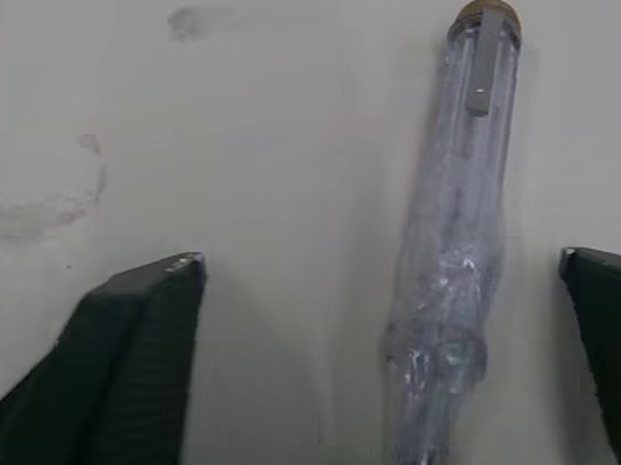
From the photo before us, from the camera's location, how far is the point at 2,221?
4.28 inches

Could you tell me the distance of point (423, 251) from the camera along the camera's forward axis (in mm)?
100

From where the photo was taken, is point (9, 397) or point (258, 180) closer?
point (9, 397)

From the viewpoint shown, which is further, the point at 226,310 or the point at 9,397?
the point at 226,310

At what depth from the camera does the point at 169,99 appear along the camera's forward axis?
0.117m

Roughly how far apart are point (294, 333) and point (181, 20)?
6.6 cm

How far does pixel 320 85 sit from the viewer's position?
117 millimetres

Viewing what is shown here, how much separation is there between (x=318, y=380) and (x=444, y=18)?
2.81 inches

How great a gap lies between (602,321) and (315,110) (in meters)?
0.059

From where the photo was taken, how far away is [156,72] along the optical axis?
119 mm

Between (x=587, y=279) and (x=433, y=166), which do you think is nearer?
(x=587, y=279)

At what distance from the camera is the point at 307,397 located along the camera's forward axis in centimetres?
9.5

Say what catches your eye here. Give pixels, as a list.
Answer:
- clear screwdriver [457,210]

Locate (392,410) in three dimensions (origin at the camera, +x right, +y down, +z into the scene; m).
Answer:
(0.012, 0.025, 0.092)

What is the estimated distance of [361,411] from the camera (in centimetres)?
9.3

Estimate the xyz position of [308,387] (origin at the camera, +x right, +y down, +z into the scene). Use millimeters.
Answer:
(0, 23, 95)

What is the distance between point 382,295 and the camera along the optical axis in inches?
3.95
